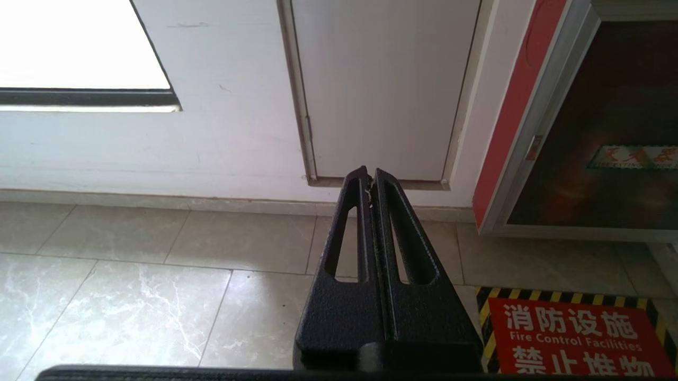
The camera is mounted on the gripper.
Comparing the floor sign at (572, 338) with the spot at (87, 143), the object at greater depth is the spot at (87, 143).
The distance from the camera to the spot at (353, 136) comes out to 1.25m.
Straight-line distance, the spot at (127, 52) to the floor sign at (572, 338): 1.75m.
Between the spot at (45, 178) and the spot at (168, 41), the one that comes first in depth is the spot at (168, 41).
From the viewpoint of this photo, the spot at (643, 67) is 0.76m away.
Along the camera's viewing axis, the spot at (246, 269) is 1.38m out.
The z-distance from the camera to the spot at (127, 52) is 1.15m.
